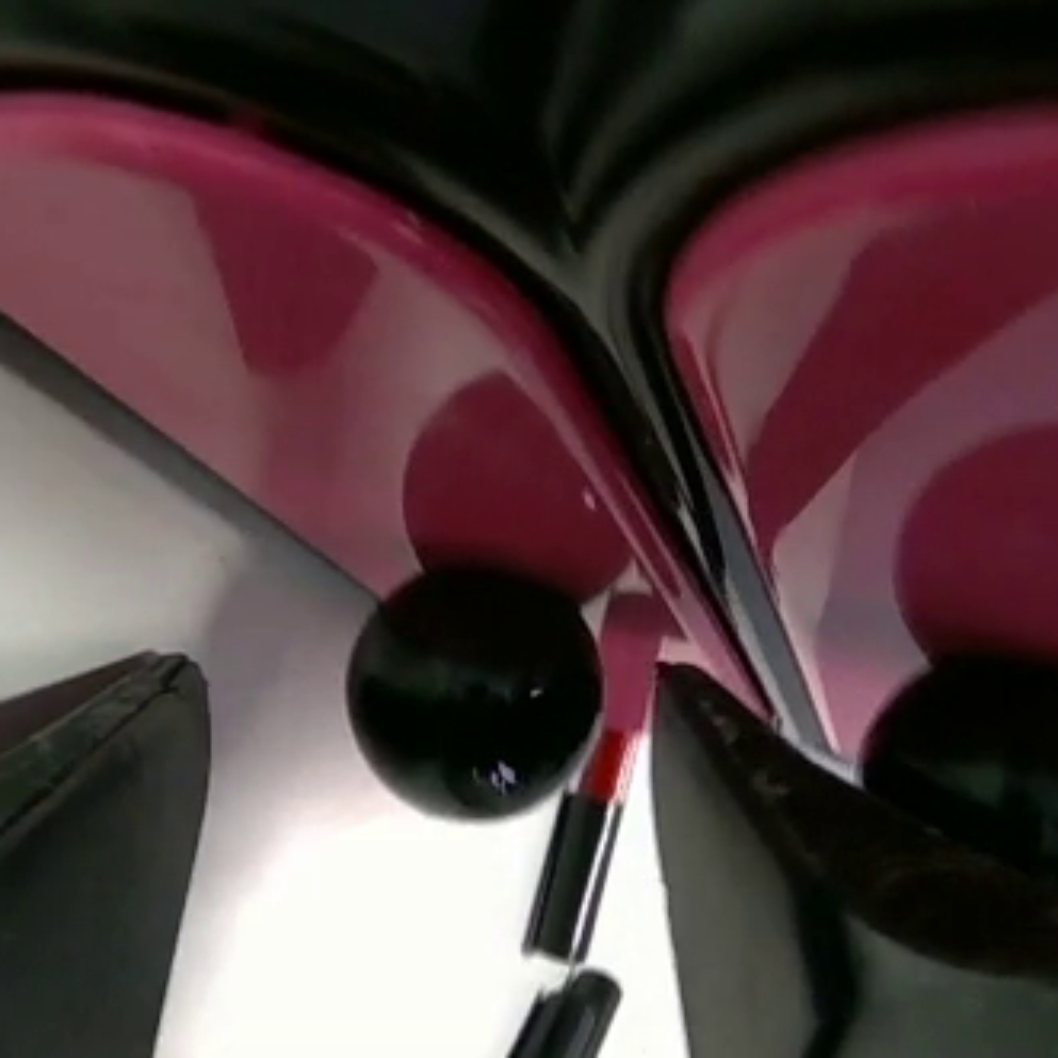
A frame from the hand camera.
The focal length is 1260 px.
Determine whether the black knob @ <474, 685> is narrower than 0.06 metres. yes
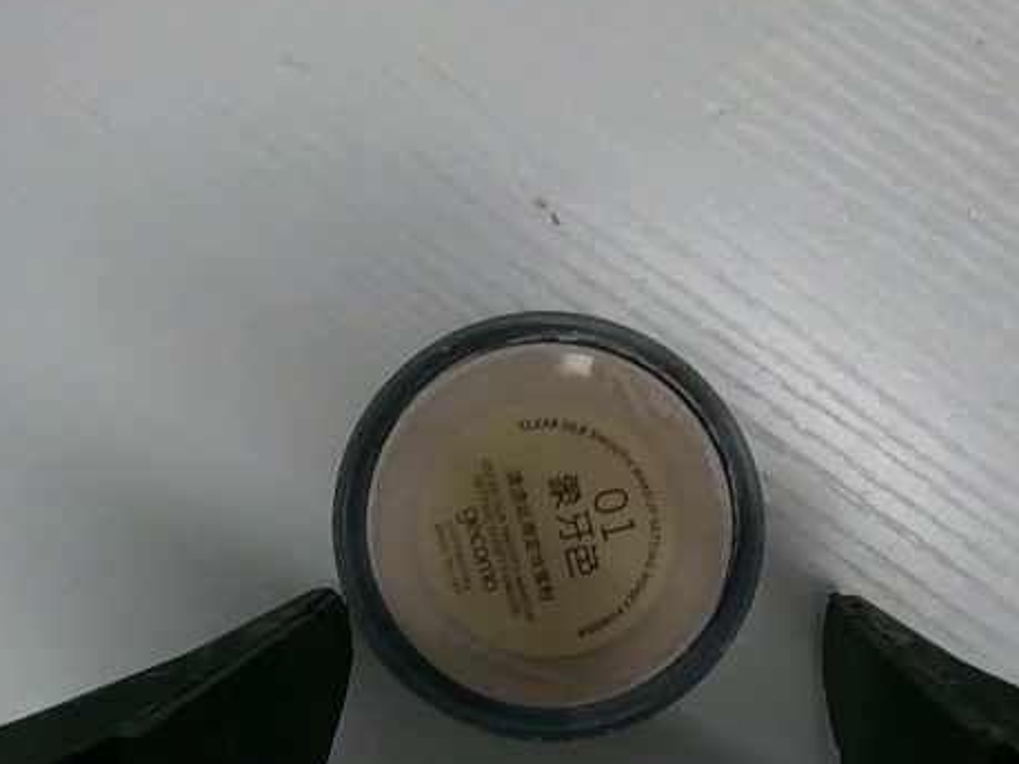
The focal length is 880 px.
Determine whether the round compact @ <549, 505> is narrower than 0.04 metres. no
